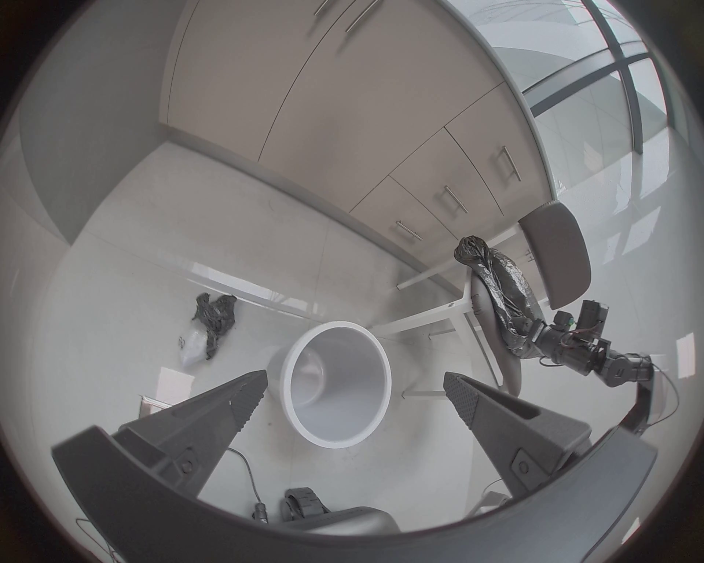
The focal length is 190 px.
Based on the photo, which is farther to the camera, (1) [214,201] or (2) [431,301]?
(2) [431,301]

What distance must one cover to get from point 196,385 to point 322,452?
1.316 feet

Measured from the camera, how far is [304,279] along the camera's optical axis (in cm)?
62.9

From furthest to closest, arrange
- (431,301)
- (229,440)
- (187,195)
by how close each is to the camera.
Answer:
(431,301)
(187,195)
(229,440)

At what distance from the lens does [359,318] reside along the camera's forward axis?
2.348 ft

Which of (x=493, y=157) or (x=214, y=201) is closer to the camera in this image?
(x=493, y=157)

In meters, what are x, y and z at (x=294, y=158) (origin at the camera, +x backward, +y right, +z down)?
(-0.522, -0.180, -0.391)

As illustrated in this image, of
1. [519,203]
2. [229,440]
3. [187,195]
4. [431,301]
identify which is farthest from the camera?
[431,301]

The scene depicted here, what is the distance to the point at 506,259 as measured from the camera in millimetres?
459

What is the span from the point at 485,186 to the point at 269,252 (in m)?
0.76

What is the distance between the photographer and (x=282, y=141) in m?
0.47

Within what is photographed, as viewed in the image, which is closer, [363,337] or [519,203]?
[363,337]

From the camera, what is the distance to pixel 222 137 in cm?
43.4

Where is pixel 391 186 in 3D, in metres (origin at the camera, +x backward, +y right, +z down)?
(-0.593, 0.136, -0.323)

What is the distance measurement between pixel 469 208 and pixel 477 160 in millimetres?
197

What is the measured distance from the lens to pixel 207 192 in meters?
0.50

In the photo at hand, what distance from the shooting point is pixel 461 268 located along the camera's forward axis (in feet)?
3.13

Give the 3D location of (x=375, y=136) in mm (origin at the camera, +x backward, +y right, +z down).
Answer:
(-451, 67, -407)

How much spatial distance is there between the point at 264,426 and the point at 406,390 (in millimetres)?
579

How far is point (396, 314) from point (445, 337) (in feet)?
1.55

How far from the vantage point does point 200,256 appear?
1.445 feet

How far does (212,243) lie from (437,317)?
0.65 m

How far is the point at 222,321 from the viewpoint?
0.35 m
